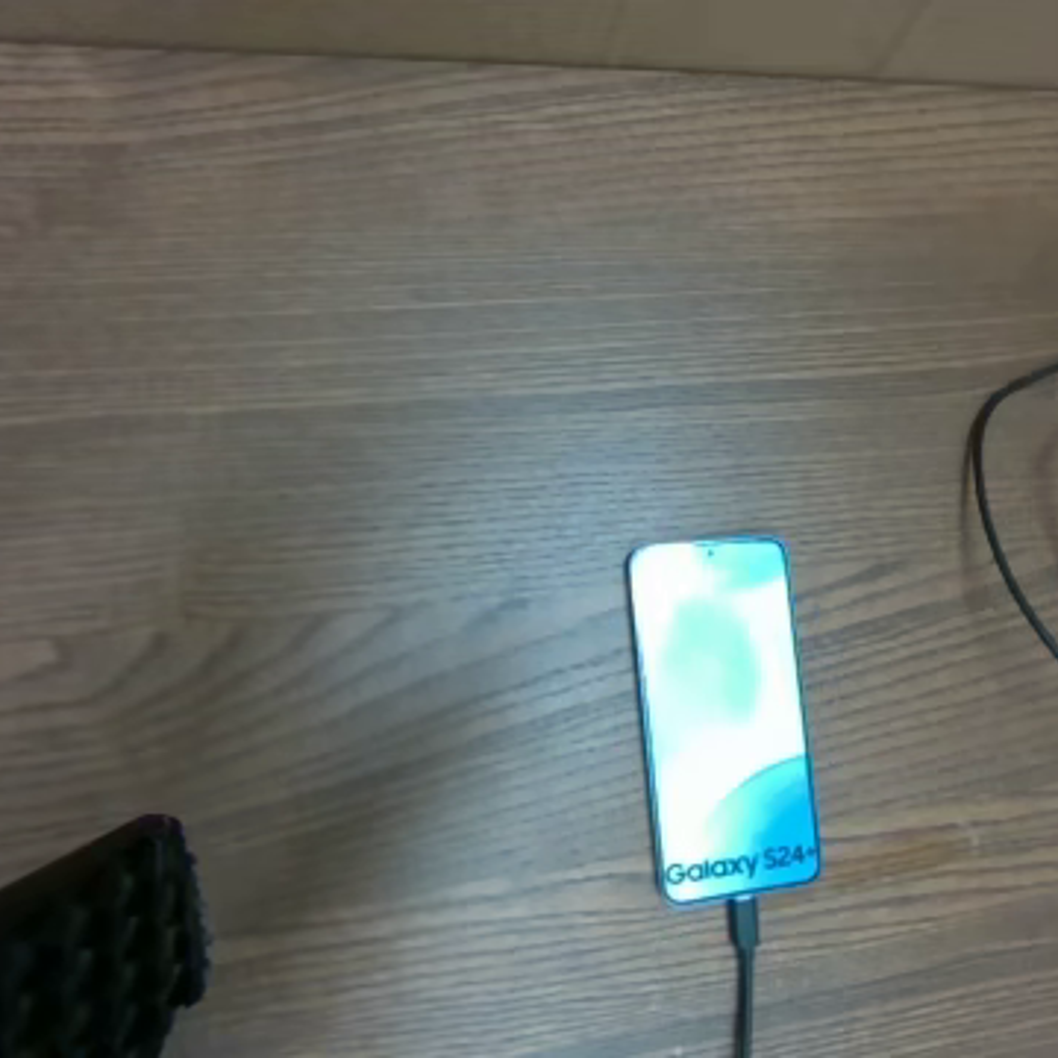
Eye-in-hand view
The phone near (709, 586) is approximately 0.08m in width.
